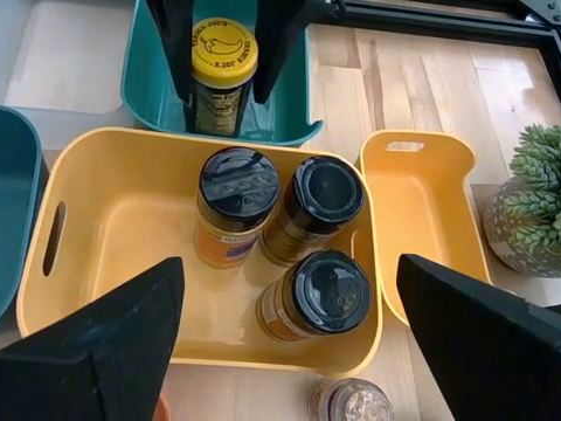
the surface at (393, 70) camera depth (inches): 16.6
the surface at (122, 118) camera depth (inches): 12.6
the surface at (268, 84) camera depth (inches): 11.0
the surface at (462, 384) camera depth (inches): 3.3
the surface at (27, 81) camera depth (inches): 12.6
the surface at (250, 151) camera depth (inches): 8.8
